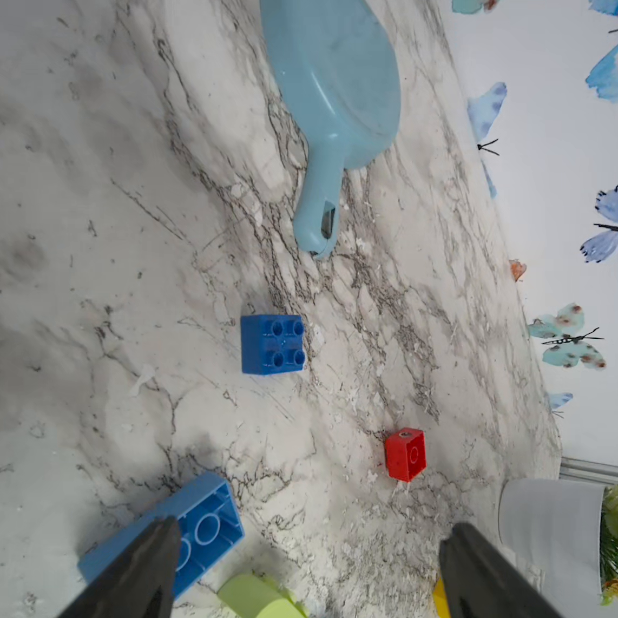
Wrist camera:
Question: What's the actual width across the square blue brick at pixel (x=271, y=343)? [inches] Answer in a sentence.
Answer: That'd be about 1.4 inches.

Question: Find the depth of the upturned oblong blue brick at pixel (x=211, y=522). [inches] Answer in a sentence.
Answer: It's roughly 6.7 inches from the lens.

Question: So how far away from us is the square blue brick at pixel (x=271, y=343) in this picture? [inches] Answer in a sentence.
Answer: I'd estimate 8.0 inches.

